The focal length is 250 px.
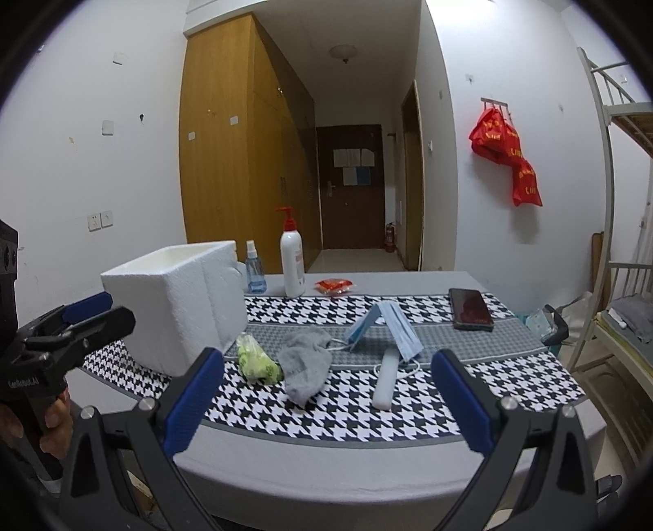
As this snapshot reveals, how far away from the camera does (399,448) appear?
7.80 inches

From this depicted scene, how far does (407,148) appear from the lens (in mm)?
2521

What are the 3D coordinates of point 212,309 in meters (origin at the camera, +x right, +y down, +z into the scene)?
(-0.164, 0.044, 0.333)

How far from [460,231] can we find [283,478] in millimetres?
1484

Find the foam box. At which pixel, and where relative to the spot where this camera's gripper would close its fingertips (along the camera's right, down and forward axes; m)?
[176,302], offset (-0.182, -0.007, 0.132)

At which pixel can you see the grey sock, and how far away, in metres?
(304, 364), 0.303 metres

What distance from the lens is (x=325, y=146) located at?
3.654 meters

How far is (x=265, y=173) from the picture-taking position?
1.732 meters

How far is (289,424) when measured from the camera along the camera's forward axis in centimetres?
24.0

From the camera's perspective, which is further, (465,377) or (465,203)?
(465,203)

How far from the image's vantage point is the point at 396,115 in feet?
9.367

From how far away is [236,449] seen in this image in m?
0.203

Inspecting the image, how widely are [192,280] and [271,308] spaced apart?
0.246m

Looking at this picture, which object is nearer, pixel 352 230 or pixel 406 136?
pixel 406 136

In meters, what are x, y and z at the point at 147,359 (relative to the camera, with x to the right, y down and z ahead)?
(-0.282, 0.128, 0.305)

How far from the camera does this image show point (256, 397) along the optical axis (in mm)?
281

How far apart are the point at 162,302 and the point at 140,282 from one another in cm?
4.4

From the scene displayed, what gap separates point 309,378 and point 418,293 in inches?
14.22
